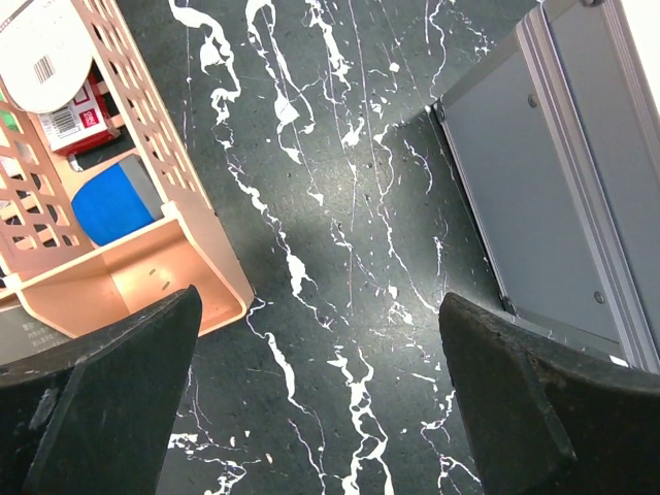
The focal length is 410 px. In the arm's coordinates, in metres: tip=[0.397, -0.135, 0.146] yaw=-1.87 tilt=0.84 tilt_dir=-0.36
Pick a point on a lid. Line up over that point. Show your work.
Lid: pixel (44, 38)
Where the gripper would land: (306, 271)
Gap right in the image ≈ -0.148 m
Gap up in the image ≈ 0.132 m
Image right, in the arm's axes = (cos(yaw), sin(yaw)) = (cos(-1.87), sin(-1.87)) = (-0.295, -0.956)
Image up, in the arm's axes = (-sin(yaw), cos(yaw)) = (0.956, -0.295)
Move = gap right × image right + gap up × image up = -0.148 × (-0.295, -0.956) + 0.132 × (0.956, -0.295) = (0.170, 0.103) m
Goal = tip + move = (0.397, -0.135) + (0.170, 0.103) = (0.567, -0.032) m
Distance to move = √(0.170² + 0.103²) = 0.199 m
Lined up already (within 0.02 m)? 0.199 ≥ 0.02, so no
